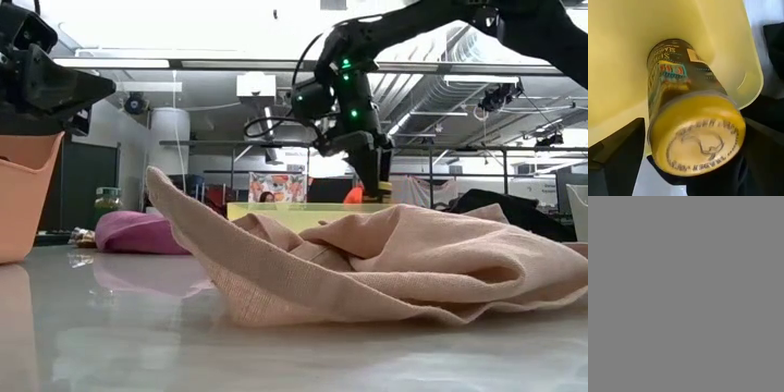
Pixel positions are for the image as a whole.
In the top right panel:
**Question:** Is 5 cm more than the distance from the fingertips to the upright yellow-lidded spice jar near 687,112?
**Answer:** yes

